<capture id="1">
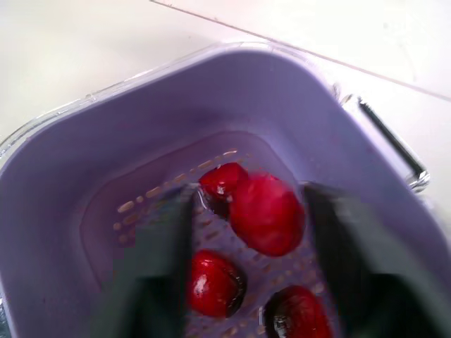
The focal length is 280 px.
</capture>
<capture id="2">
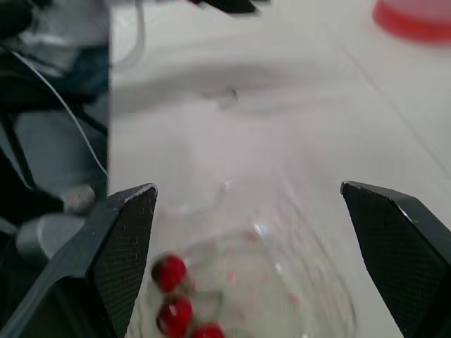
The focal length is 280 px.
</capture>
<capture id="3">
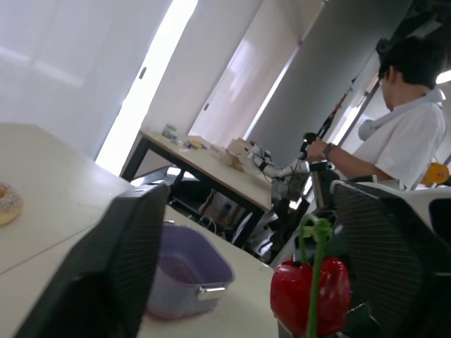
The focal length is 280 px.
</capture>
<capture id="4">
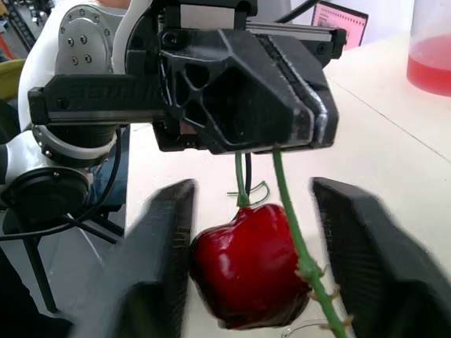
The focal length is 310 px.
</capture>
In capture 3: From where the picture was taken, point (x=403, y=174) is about 36.3 inches away.
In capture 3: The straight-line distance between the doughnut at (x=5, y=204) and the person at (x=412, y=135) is 43.2 inches.
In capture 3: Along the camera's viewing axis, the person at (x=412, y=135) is 36.4 inches out.
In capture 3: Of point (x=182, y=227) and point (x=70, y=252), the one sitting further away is point (x=182, y=227).
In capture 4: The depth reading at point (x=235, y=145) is 2.9 inches.
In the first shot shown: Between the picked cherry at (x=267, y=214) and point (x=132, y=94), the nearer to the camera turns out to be the picked cherry at (x=267, y=214).
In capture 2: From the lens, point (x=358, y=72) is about 18.7 inches away.
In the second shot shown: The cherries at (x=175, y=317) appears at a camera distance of 9.3 inches.
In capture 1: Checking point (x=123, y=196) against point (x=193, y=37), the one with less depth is point (x=123, y=196).
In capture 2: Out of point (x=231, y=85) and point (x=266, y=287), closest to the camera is point (x=266, y=287).
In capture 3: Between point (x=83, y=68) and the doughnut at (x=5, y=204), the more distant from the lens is point (x=83, y=68).
